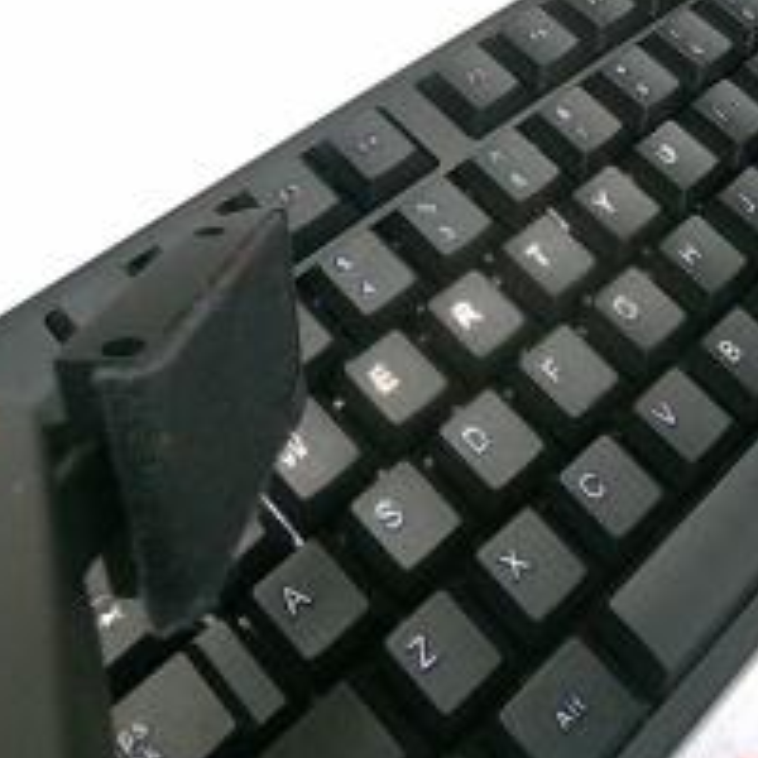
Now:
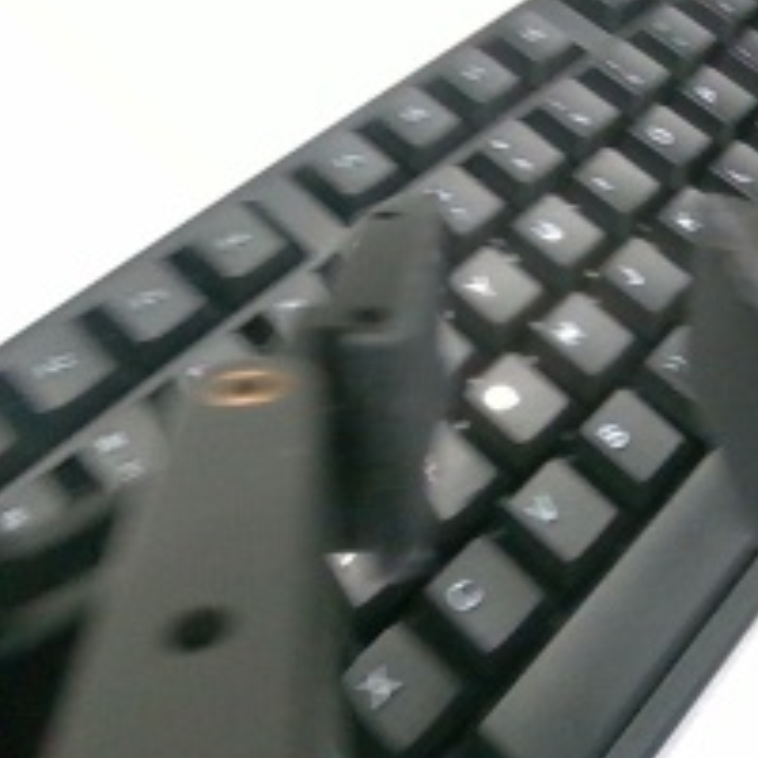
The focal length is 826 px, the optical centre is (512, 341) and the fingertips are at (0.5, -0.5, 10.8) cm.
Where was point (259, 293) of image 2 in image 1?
[396, 194]
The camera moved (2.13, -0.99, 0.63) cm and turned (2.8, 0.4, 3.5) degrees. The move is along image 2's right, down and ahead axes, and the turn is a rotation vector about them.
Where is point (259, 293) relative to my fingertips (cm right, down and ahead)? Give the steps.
Match in image 1: (396, 194)
Lens distortion: small
With the camera's turn undone = (396, 194) rotated by (-2.8, -0.4, -3.5) degrees = (383, 243)
Disparity in x = 383 − 259 = 124 px
Pixels from centre = 383 − 512 = -129 px
Depth = (focal length × move right − pixels from centre × move ahead) ÷ disparity = (826 × 2.13 − (-129) × 0.63) ÷ 124 = (1759.38 − (-81.27)) ÷ 124 = 1840.65 ÷ 124 = 14.8 cm
Right of the camera = (x − centre x) × depth ÷ focal length = (259 − 512) × 14.8 ÷ 826 = -4.5 cm
Down from the camera = (y − centre y) × depth ÷ focal length = (293 − 341) × 14.8 ÷ 826 = -0.9 cm
From the fingertips = (right, down, depth) − fingertips = (-4.5, -0.9, 14.8) − (0.5, -0.5, 10.8) = (-5.0, -0.4, 4.0) cm
Would closing now pinch that exact spot? no
